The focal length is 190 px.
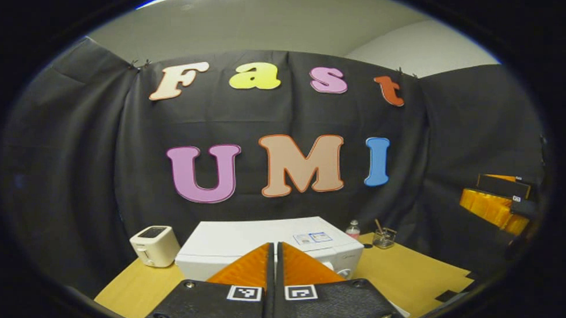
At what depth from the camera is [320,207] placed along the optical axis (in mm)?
668

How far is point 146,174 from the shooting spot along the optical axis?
551 mm

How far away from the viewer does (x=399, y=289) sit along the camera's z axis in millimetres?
270

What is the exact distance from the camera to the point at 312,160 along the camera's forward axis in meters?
0.642

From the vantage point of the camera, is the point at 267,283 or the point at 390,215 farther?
the point at 390,215

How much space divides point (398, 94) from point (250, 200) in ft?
2.819

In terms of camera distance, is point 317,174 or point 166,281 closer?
point 166,281

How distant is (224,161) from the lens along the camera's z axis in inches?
23.63

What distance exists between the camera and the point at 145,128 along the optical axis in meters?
0.545

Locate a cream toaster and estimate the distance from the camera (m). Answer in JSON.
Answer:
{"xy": [155, 246], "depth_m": 0.374}

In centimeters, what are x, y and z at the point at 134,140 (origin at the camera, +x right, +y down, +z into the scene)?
(-56.1, -9.6, 53.5)

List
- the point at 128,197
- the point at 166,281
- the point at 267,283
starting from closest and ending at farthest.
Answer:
the point at 267,283, the point at 166,281, the point at 128,197

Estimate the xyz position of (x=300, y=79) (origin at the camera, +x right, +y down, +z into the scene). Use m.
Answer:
(0.068, -0.337, 0.634)

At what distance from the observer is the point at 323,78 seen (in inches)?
25.51

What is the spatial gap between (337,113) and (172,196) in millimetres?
699

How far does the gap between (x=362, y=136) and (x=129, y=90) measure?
0.979m

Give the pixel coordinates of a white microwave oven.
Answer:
(236, 239)

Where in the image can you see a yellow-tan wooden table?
[413, 278]

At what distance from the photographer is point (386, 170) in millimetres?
714

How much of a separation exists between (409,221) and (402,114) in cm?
57.4
